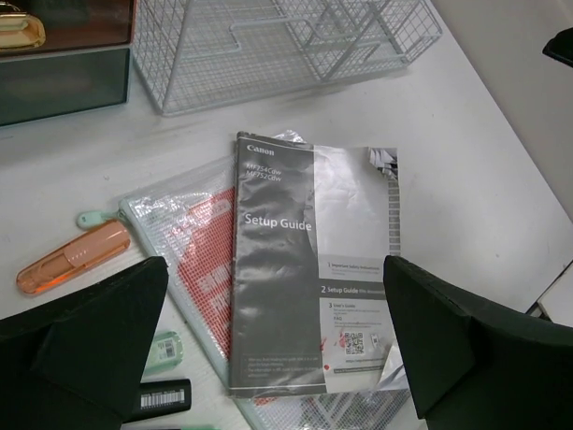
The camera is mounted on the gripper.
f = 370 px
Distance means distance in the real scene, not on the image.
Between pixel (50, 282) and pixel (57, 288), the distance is 0.9 cm.
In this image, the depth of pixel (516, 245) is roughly 53.3 cm.
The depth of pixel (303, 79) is 46.9 cm.
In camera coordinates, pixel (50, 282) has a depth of 27.3 cm.
